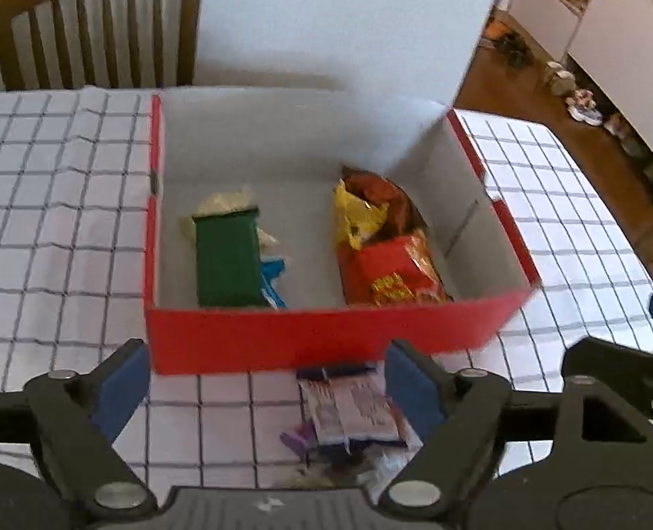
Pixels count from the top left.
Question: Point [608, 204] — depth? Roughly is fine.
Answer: 1970 millimetres

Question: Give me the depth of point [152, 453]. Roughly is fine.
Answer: 323 millimetres

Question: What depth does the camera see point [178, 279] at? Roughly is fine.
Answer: 410 millimetres

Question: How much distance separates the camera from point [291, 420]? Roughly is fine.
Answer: 363 millimetres

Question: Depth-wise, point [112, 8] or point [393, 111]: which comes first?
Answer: point [393, 111]

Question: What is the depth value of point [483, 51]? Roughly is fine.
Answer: 2556 millimetres

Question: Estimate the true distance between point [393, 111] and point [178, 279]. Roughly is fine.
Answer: 251 millimetres

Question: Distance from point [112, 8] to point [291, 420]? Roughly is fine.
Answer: 910 millimetres

